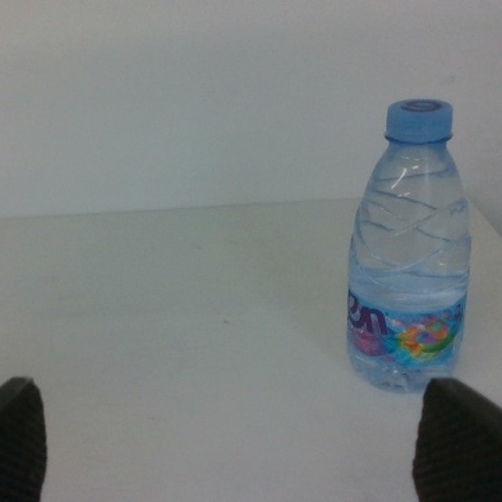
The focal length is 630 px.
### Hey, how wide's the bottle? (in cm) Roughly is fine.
6 centimeters

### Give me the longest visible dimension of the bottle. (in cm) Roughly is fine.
17 centimeters

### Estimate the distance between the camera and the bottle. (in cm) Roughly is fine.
34 centimeters

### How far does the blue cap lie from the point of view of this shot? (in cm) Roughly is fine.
31 centimeters

